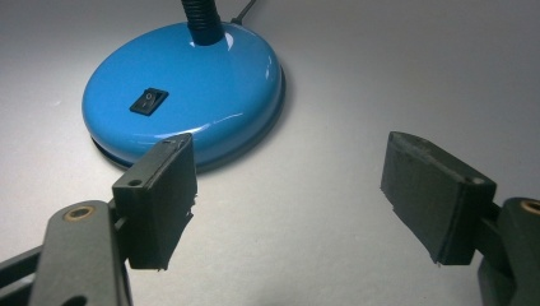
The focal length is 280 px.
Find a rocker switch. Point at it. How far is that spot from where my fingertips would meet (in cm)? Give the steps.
Where the fingertips would meet: at (291, 169), depth ~ 11.2 cm
Rocker switch: at (149, 101), depth ~ 17.0 cm
Forward = object depth - fingertip depth = 17.0 - 11.2 = 5.8 cm
Right of the fingertips ~ -8.3 cm
Down from the fingertips ~ -3.8 cm
Straight-line distance = sqrt(forward**2 + right**2 + down**2) = sqrt(5.8**2 + (-8.3)**2 + (-3.8)**2) = 10.8 cm
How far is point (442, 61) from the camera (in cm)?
21.1
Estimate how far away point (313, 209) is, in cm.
14.9
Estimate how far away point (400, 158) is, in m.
0.089
